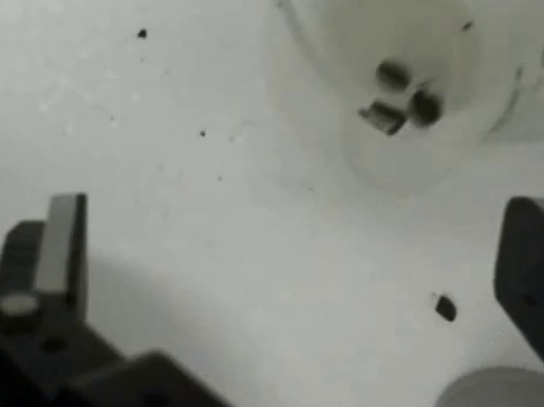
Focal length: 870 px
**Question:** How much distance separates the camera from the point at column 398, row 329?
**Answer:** Its depth is about 27.6 cm.

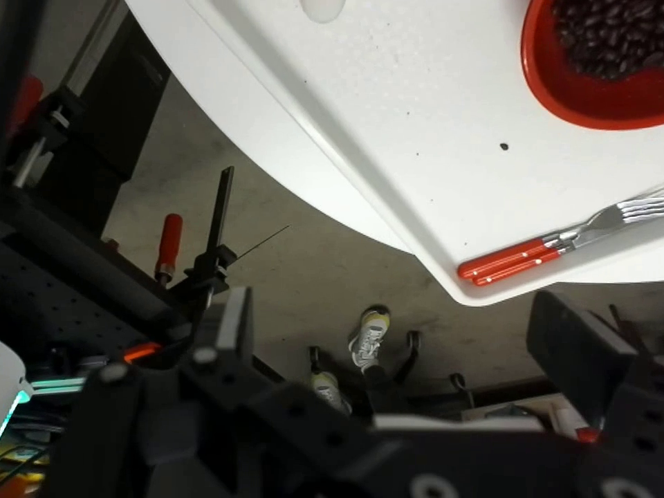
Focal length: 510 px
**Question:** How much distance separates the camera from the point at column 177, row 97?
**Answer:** Its depth is about 121.7 cm.

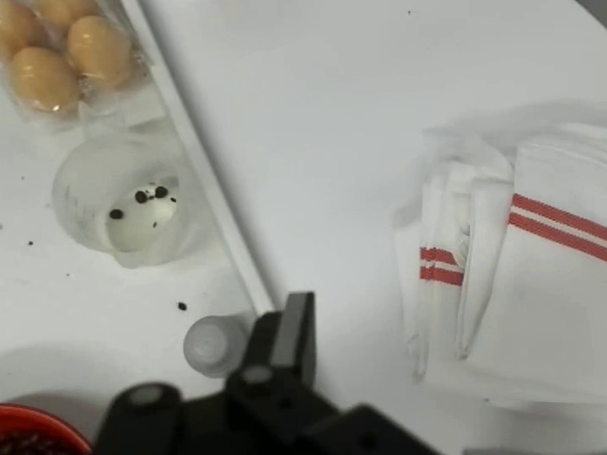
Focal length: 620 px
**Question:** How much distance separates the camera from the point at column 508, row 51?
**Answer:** Its depth is about 53.3 cm.

